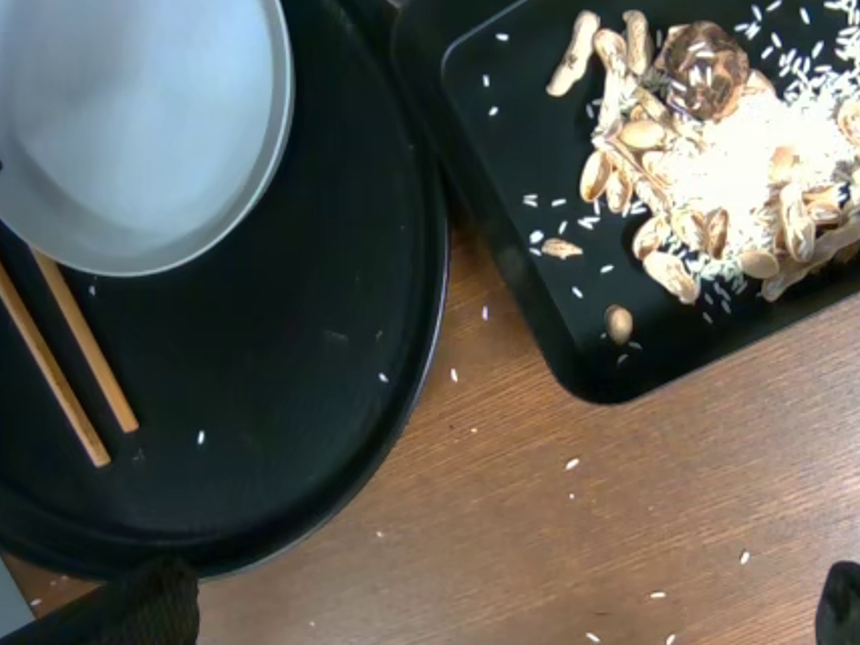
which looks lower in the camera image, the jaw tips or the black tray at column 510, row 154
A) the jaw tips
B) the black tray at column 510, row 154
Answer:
A)
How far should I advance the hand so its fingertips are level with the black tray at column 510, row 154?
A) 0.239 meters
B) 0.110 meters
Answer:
A)
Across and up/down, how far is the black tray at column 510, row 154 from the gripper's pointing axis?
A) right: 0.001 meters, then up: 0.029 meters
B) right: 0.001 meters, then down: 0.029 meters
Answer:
A)
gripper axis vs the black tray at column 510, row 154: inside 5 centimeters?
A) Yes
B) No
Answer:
A)
